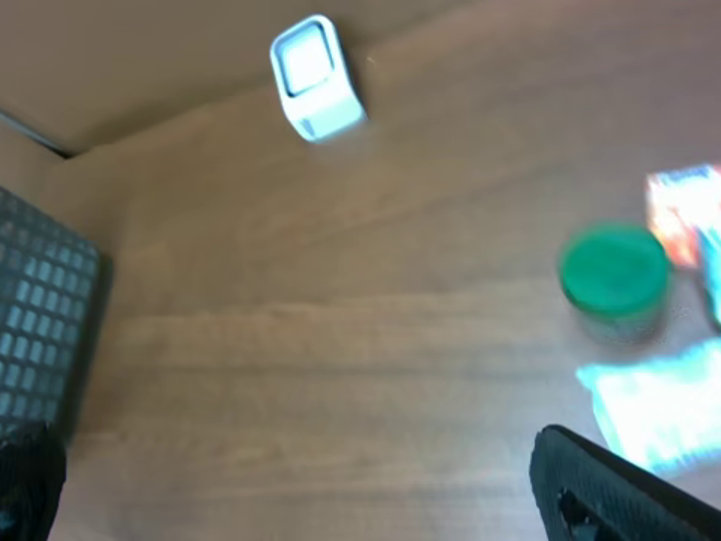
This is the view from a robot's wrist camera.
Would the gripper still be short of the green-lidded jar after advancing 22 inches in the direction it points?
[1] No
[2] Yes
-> 1
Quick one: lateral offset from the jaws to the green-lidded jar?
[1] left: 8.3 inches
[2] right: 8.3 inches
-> 2
